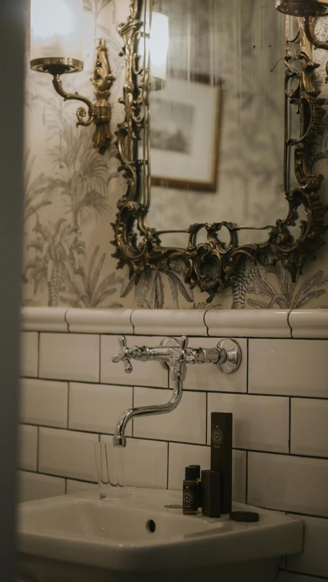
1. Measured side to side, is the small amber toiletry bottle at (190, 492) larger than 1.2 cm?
yes
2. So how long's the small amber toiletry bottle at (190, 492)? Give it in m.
0.082 m
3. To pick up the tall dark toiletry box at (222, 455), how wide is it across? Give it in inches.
1.4 in
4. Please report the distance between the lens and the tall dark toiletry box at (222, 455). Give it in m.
1.840 m
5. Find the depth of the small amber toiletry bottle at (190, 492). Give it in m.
1.819 m
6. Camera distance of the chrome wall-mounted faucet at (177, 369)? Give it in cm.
189.0 cm
